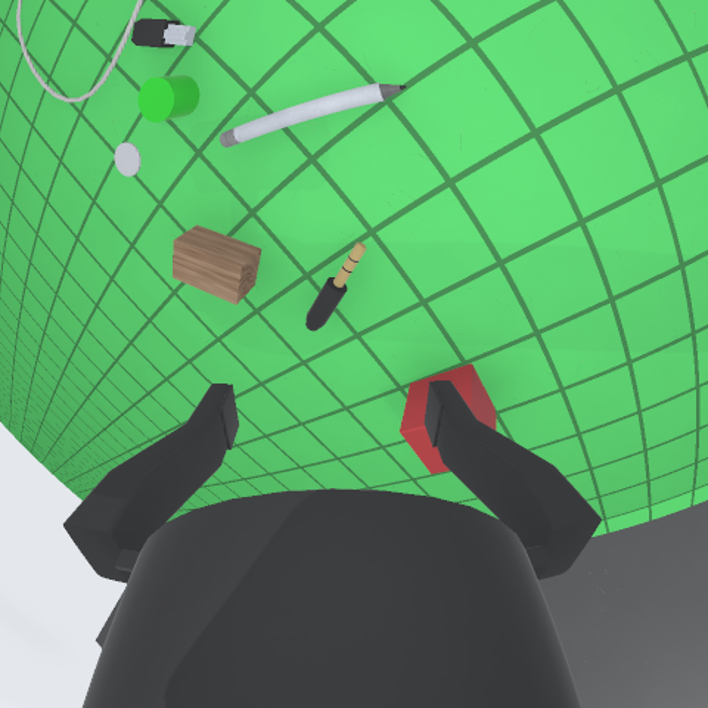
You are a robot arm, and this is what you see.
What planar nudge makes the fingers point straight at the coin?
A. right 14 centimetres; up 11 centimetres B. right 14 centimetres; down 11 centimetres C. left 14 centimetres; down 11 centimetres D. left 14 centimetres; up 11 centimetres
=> D
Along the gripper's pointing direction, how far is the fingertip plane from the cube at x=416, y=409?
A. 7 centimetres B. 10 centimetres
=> A
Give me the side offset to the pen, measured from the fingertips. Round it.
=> left 1 centimetre
